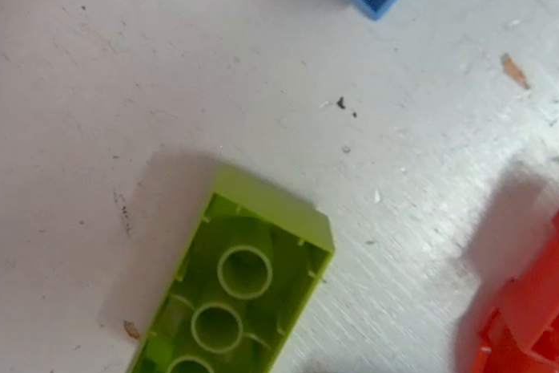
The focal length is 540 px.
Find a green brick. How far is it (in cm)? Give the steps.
Pixel: (258, 248)
Edge pixels: (169, 284), (284, 342)
Apparent span = sqrt((284 - 169)^2 + (342 - 284)^2) = 129 px
Real span: about 3.2 cm
Distance = focal length * real span / apparent span = 540 * 3.2 / 129 = 13.4 cm
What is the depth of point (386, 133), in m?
0.14
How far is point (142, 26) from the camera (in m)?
0.14
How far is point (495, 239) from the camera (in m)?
0.14
